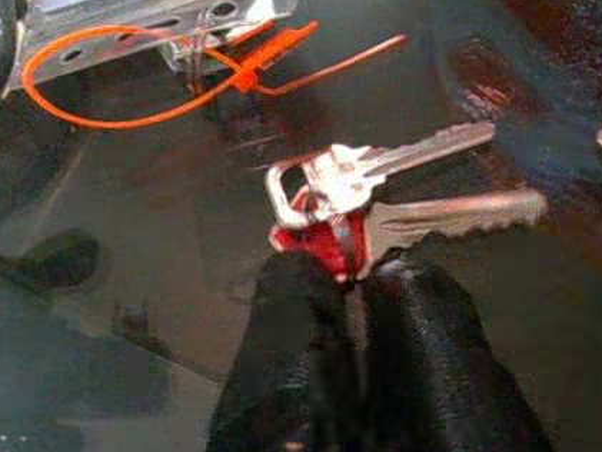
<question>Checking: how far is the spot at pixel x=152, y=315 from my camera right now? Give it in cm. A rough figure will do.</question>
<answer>~13 centimeters</answer>
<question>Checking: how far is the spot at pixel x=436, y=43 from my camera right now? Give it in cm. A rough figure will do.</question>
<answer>~14 centimeters</answer>
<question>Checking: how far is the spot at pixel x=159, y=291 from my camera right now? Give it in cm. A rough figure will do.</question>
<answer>~13 centimeters</answer>
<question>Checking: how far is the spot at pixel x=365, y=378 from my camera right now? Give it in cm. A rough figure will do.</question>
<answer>~8 centimeters</answer>
